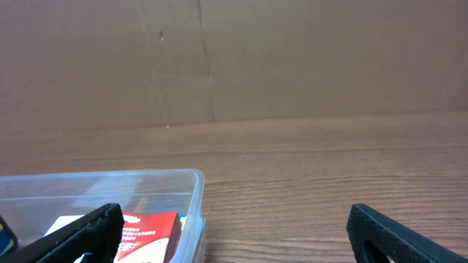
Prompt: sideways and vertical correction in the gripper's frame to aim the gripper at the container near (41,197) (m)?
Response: left: 0.251 meters and down: 0.137 meters

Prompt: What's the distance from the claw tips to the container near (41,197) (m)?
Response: 0.332 meters

